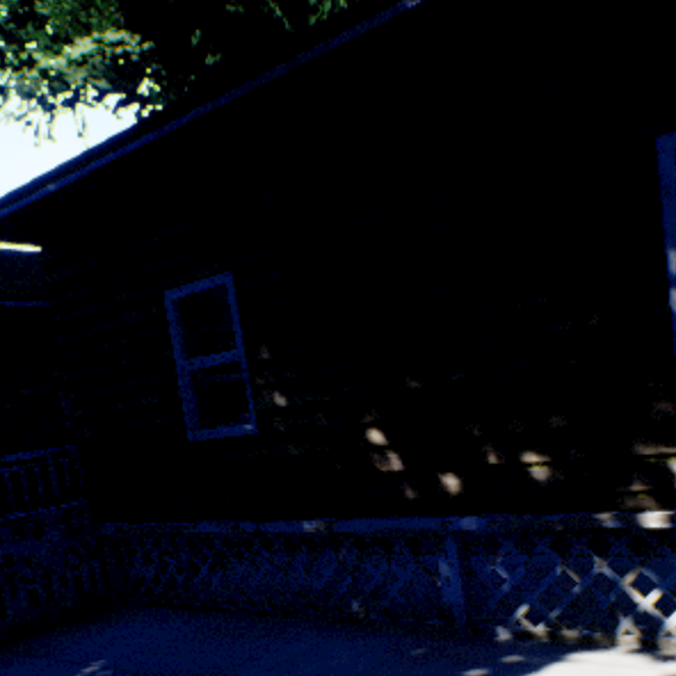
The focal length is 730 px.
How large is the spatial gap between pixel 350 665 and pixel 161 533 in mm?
3573

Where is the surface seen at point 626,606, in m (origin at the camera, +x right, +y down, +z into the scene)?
(2.57, 2.40, 6.03)

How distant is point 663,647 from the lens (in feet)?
16.2

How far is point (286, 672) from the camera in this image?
5.64 m

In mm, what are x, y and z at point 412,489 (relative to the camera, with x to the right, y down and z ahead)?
(650, 1361, 6205)

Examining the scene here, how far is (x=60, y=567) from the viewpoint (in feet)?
27.9

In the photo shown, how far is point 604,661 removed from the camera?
4.91 metres

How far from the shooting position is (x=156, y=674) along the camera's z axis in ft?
19.9

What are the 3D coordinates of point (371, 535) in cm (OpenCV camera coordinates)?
(31, 187, 656)

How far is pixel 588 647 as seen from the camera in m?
5.22

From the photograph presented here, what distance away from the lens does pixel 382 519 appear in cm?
628

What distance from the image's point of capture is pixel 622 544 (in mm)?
5176

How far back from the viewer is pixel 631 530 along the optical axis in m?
5.13
